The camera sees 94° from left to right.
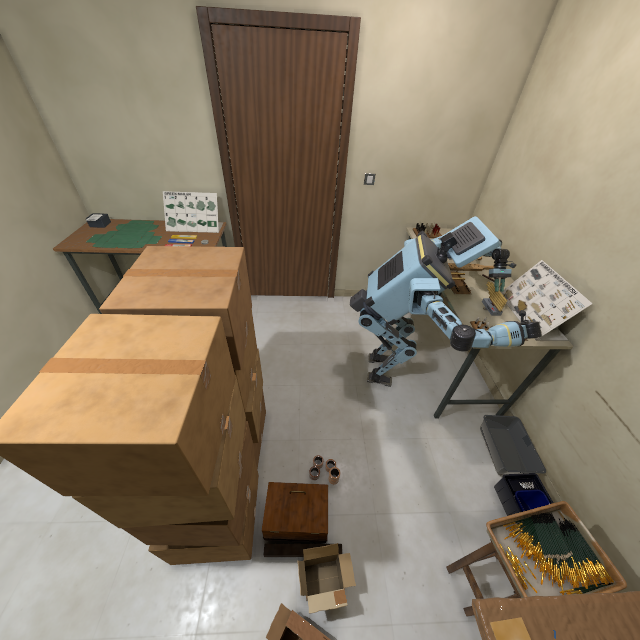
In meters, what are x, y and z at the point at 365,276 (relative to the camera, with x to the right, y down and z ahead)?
(0.466, -0.446, 3.020)

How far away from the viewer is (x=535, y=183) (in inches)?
75.20

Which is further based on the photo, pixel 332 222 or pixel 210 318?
pixel 332 222

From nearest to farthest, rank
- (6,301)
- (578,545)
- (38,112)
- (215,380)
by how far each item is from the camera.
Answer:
(215,380), (578,545), (6,301), (38,112)

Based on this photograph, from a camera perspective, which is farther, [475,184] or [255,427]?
[475,184]

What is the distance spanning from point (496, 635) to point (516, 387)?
5.130 ft

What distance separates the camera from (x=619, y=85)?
140.5 cm

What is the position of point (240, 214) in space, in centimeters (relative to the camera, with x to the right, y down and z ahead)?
(-68.1, -90.4, 252.4)

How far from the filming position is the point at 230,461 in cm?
103.3

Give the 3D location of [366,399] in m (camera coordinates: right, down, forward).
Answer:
(0.352, 0.602, 2.233)

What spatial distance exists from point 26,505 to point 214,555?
115.8 cm

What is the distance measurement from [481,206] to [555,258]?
94.8 cm

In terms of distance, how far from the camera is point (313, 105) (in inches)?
80.05

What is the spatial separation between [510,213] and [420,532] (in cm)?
217.4

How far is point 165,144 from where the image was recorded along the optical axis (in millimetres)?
2175

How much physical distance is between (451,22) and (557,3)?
61.9 centimetres

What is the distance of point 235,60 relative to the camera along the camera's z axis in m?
1.864

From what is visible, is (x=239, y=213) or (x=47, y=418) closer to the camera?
(x=47, y=418)

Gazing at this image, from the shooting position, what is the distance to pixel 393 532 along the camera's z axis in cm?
161.3

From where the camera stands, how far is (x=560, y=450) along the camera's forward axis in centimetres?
170.5

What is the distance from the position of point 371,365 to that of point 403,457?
0.768 m

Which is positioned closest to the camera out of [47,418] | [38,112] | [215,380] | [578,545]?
[47,418]

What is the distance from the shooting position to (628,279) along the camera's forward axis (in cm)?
135.7
